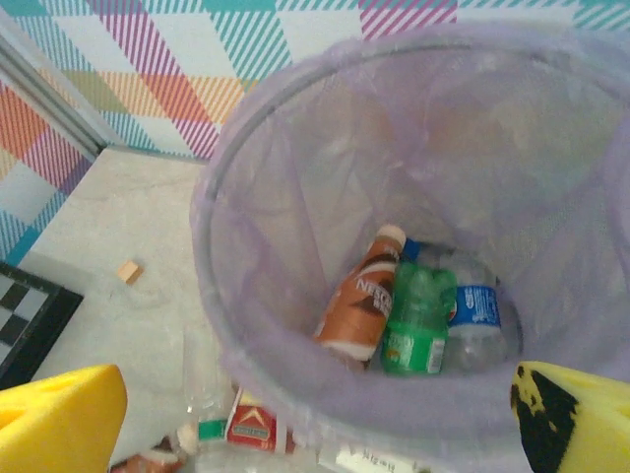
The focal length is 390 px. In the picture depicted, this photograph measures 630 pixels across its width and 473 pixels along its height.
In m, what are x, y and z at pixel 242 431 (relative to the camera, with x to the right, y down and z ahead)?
(-0.066, 0.189, 0.376)

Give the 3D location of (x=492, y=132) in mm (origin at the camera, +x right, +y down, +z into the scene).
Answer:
(133, -77, 281)

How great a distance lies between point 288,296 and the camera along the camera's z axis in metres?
0.32

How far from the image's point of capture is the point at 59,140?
2.433ft

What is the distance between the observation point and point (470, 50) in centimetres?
25.7

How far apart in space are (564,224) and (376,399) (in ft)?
0.61

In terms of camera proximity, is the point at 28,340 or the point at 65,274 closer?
the point at 28,340

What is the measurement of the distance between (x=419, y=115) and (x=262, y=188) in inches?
5.30

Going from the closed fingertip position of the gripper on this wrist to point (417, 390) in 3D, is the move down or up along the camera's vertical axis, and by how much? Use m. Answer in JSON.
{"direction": "down", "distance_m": 0.032}

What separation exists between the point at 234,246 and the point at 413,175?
0.18 m

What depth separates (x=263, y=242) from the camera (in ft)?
0.91

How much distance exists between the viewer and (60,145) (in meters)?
0.74

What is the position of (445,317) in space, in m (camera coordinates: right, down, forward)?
(0.134, 0.079, 0.382)

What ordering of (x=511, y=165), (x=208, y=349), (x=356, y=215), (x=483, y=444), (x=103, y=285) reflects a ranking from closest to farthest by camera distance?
(x=483, y=444) < (x=511, y=165) < (x=356, y=215) < (x=208, y=349) < (x=103, y=285)

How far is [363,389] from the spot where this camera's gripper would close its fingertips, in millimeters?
91

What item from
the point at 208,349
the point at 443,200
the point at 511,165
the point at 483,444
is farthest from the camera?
the point at 208,349

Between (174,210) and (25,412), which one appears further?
(174,210)

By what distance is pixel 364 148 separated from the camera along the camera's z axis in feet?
1.08

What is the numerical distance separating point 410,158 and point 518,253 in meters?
0.13

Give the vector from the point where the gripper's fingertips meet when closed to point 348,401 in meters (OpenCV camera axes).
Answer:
(0.016, 0.038, 0.079)

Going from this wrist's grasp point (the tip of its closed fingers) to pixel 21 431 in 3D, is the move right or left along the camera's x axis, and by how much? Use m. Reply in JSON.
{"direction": "left", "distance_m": 0.049}

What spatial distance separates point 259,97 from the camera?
272 millimetres

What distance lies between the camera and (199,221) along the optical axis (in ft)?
0.79

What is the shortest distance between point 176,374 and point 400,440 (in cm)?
40.2

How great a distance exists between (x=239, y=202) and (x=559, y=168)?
0.21 meters

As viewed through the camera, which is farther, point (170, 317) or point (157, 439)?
point (170, 317)

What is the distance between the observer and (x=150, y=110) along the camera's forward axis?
633 millimetres
